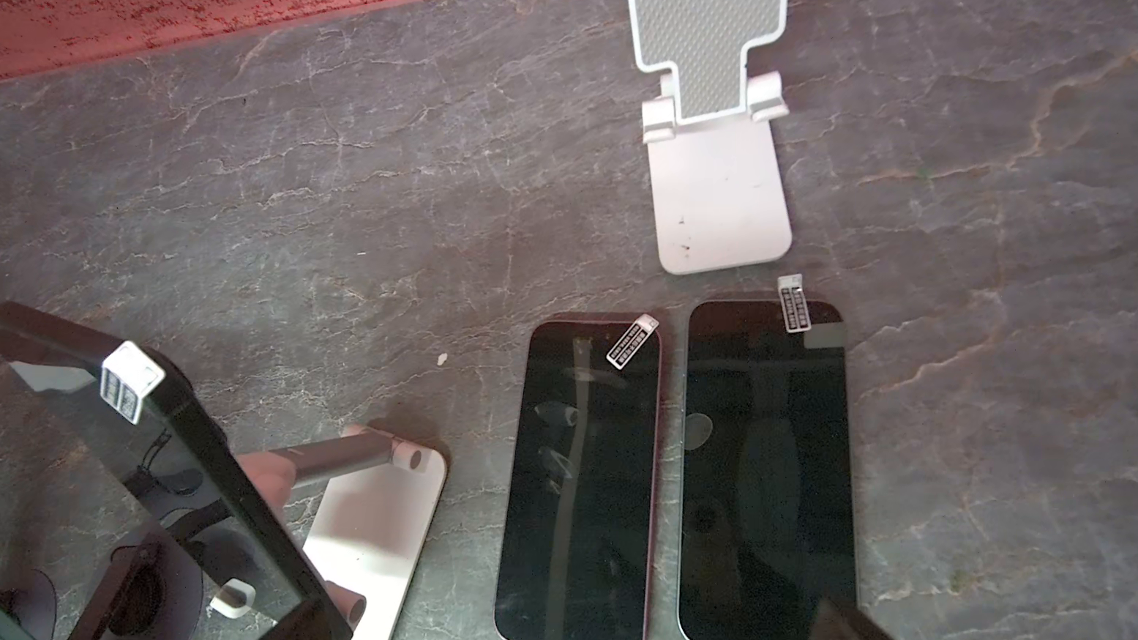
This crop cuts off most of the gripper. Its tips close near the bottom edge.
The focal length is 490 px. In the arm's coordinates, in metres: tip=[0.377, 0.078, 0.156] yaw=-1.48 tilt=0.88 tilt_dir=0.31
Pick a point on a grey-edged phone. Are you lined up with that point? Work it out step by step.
Grey-edged phone: at (770, 516)
Going straight down, the gripper lands at: (647, 597)
Error right in the picture ≈ 0.055 m
Error up in the picture ≈ 0.031 m
Picture right, in the arm's axes = (cos(yaw), sin(yaw)) = (cos(-1.48), sin(-1.48)) = (0.091, -0.996)
Picture up, in the arm's axes = (-sin(yaw), cos(yaw)) = (0.996, 0.091)
Move = error right * picture right + error up * picture up = 0.055 * (0.091, -0.996) + 0.031 * (0.996, 0.091) = (0.036, -0.052) m
New position = tip + move = (0.377, 0.078) + (0.036, -0.052) = (0.413, 0.026) m
Distance to move = sqrt(0.036^2 + (-0.052)^2) = 0.063 m
Lined up (within 0.02 m)? 0.063 >= 0.02, so no
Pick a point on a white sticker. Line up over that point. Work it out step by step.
White sticker: at (642, 327)
Going straight down, the gripper lands at: (647, 597)
Error right in the picture ≈ 0.006 m
Error up in the picture ≈ 0.117 m
Picture right, in the arm's axes = (cos(yaw), sin(yaw)) = (cos(-1.48), sin(-1.48)) = (0.091, -0.996)
Picture up, in the arm's axes = (-sin(yaw), cos(yaw)) = (0.996, 0.091)
Move = error right * picture right + error up * picture up = 0.006 * (0.091, -0.996) + 0.117 * (0.996, 0.091) = (0.117, 0.005) m
New position = tip + move = (0.377, 0.078) + (0.117, 0.005) = (0.494, 0.083) m
Distance to move = sqrt(0.117^2 + 0.005^2) = 0.117 m
Already lined up (within 0.02 m)? 0.117 >= 0.02, so no
